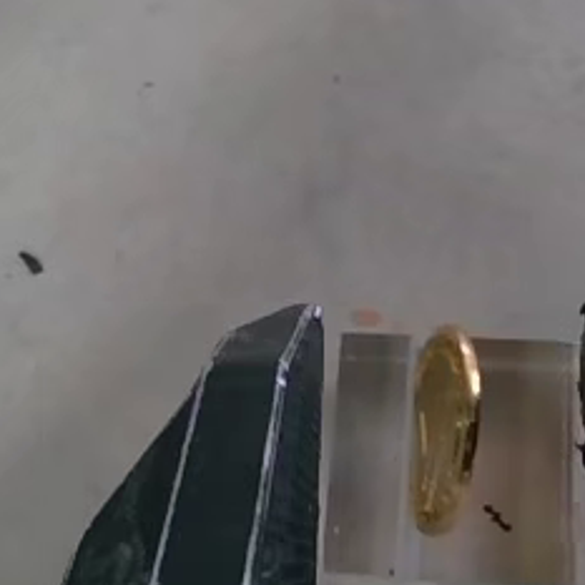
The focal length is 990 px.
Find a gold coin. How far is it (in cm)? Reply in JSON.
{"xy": [445, 375], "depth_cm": 11.8}
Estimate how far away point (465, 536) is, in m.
0.12
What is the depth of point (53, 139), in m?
0.15
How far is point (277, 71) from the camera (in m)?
0.16
